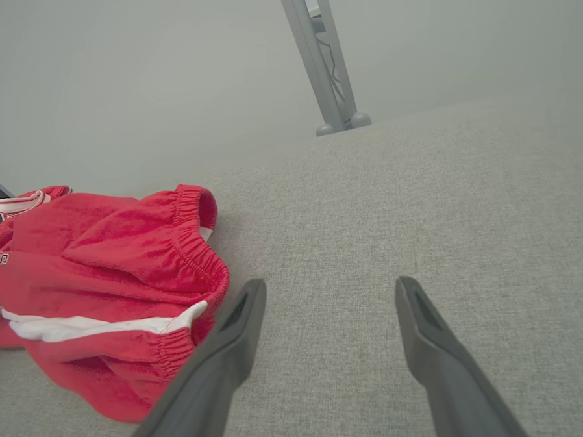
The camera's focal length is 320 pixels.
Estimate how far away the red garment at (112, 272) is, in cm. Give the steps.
Real size ≈ 14.1 cm
Endpoints: (52, 378), (158, 193)
Size in pixels = √((158 - 52)² + (378 - 193)²) = 213 px
Distance = focal length × real size / size in pixels = 320 × 14.1 / 213 = 21.2 cm
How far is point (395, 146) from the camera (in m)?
0.308
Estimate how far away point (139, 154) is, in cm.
76.2
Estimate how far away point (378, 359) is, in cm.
16.3
